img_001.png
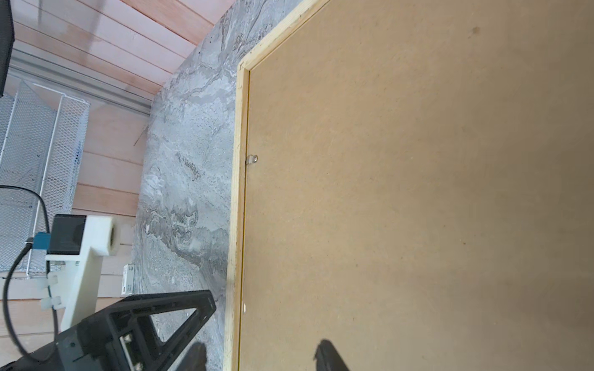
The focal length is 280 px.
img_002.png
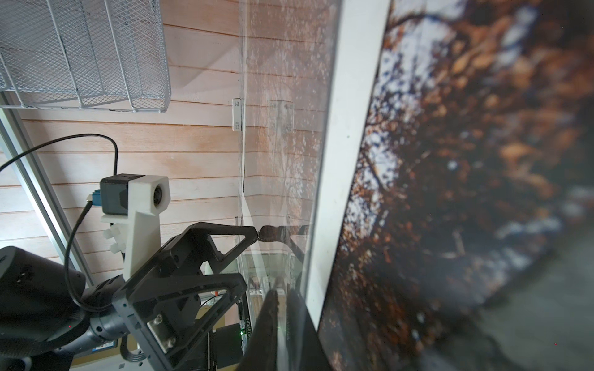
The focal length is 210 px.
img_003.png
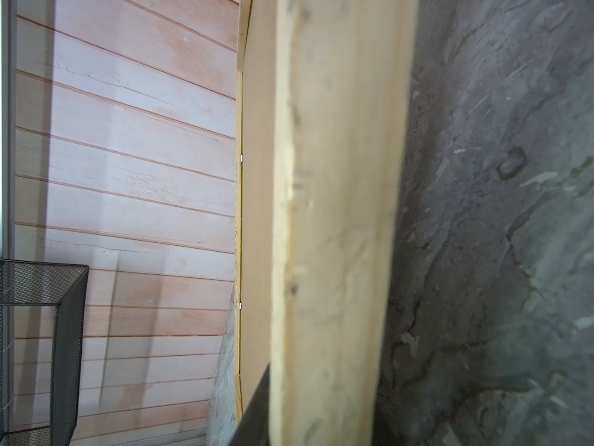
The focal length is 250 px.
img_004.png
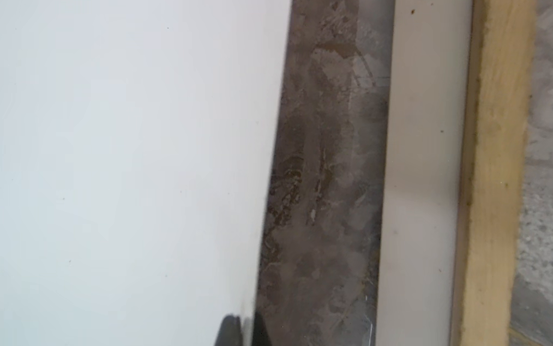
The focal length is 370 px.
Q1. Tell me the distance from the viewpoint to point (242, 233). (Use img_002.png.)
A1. about 250 millimetres

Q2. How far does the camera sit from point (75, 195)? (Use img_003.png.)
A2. about 452 millimetres

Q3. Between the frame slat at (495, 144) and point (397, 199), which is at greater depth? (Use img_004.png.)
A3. point (397, 199)

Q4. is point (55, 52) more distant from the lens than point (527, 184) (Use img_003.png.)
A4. yes

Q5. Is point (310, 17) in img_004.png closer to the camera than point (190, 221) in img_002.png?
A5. yes

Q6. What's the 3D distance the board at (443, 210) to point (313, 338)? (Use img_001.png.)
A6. about 118 millimetres

